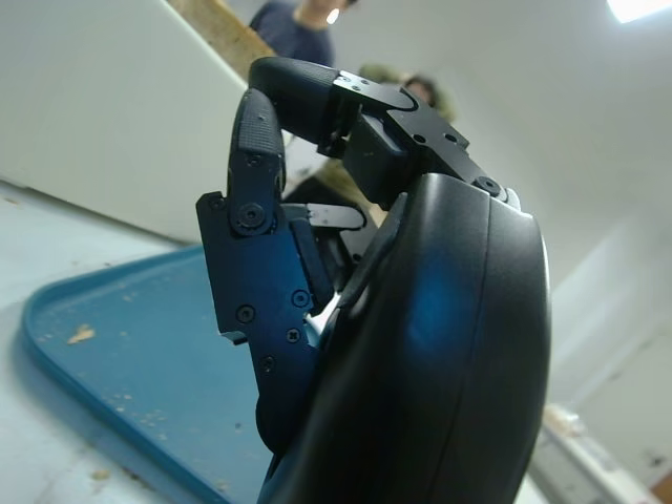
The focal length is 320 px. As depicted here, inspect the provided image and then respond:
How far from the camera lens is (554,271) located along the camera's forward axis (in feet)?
11.227
